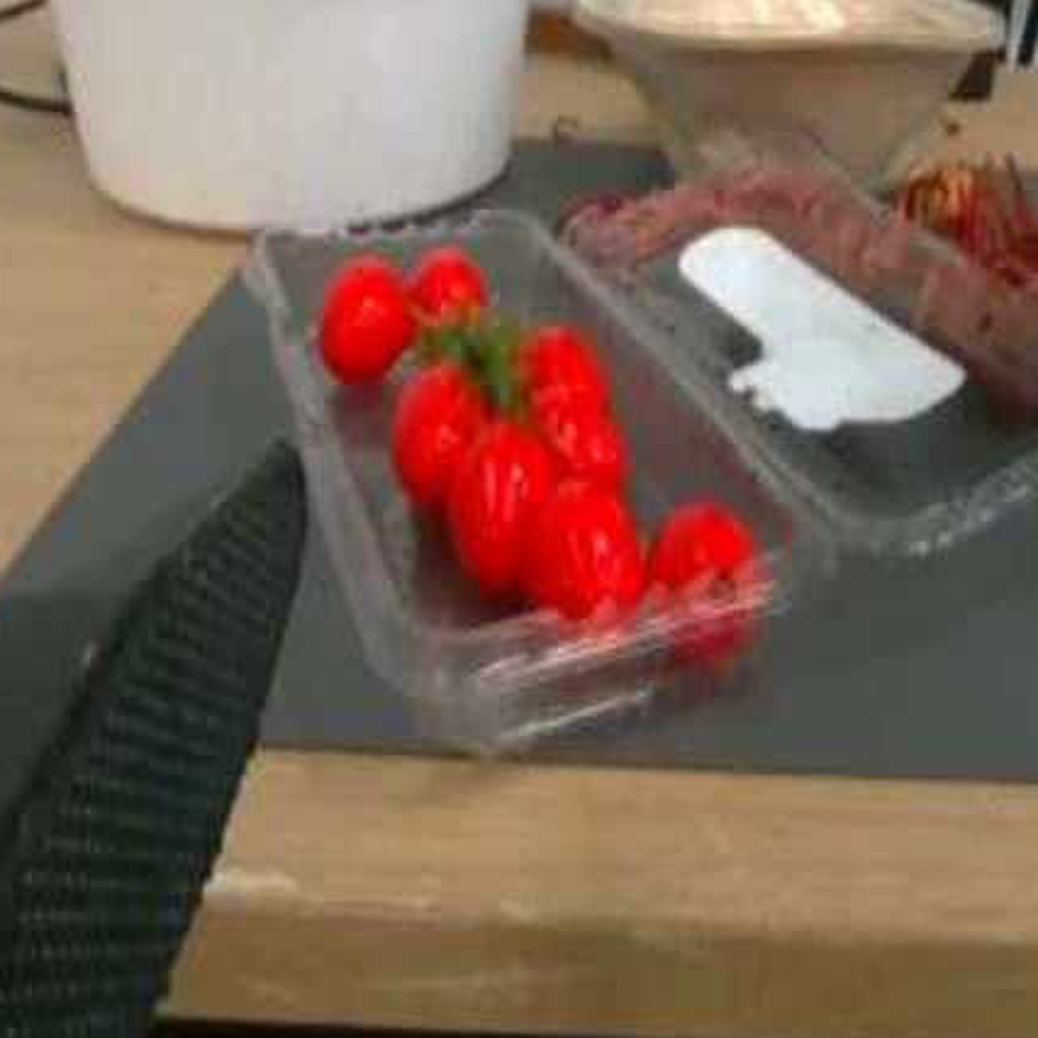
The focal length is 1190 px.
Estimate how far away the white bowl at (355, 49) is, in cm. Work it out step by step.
Actual size ≈ 17.8 cm
Opposite edges: (62, 49), (522, 49)
Apparent size = 522 - 62 = 460 px
Depth = focal length * actual size / apparent size = 1190 * 17.8 / 460 = 46.0 cm
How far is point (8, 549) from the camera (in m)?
0.28
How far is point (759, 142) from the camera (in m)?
0.49
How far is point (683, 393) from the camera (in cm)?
30.1
